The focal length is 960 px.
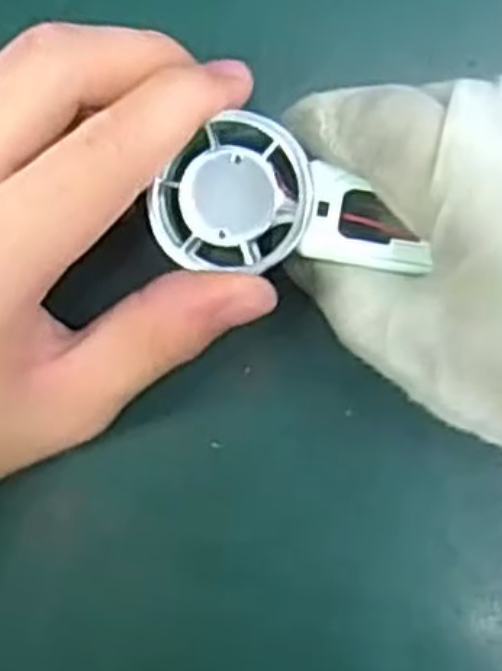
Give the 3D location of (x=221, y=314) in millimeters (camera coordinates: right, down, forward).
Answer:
(-7, -5, 226)

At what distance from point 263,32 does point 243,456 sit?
122 millimetres

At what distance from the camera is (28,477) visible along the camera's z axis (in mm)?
293

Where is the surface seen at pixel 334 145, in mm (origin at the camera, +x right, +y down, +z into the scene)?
(19, -43, 224)

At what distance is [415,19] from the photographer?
281mm

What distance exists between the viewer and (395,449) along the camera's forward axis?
28.1 centimetres

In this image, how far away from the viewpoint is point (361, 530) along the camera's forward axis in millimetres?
285

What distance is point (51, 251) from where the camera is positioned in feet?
0.701

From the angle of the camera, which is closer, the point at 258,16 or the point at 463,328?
the point at 463,328

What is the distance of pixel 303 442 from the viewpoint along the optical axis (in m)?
0.284

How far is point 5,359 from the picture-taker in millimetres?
217

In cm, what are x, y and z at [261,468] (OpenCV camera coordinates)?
(0.3, 4.0, 28.5)

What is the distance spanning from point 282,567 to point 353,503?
1.16 inches

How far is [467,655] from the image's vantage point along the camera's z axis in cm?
28.7

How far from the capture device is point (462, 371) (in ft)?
0.724

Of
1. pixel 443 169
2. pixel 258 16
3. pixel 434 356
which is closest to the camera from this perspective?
pixel 443 169

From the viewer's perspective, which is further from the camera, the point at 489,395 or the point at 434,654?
the point at 434,654

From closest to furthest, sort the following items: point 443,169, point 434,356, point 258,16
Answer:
point 443,169 → point 434,356 → point 258,16

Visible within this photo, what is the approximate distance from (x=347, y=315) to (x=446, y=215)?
0.146 feet

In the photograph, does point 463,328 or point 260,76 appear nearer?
point 463,328

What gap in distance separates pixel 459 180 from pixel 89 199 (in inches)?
3.14

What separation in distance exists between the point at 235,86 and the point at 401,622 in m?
0.164

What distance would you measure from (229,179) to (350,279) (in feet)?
0.124
